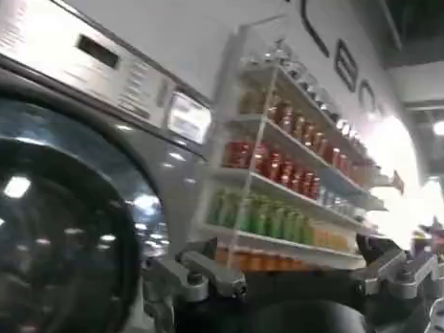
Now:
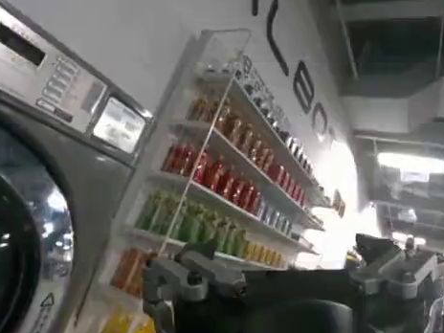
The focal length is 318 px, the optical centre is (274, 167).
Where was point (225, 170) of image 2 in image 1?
[281, 159]
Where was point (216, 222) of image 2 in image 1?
[280, 211]
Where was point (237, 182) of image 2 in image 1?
[295, 169]
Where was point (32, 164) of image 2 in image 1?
[124, 162]
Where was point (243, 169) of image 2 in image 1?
[299, 156]
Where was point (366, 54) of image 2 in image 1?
[408, 19]
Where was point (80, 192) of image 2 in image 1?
[166, 187]
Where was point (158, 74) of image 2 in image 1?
[206, 75]
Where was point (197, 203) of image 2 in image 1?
[259, 194]
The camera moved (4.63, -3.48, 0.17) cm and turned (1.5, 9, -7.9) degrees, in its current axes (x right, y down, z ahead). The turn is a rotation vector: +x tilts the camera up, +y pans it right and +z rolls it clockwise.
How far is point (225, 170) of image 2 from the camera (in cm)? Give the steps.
Match in image 1: (281, 159)
Lens distortion: small
With the camera's turn undone = (281, 159) rotated by (-1.5, -9, 7.9) degrees = (231, 165)
Disparity in x = 231 - 225 = 6 px, too small to triangulate
Estimated depth ~ 209.9 cm
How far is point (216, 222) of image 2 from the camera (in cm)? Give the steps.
Match in image 1: (280, 211)
Lens distortion: small
With the camera's turn undone = (280, 211) rotated by (-1.5, -9, 7.9) degrees = (223, 217)
Disparity in x = 223 - 216 = 7 px, too small to triangulate
Estimated depth ~ 212.1 cm
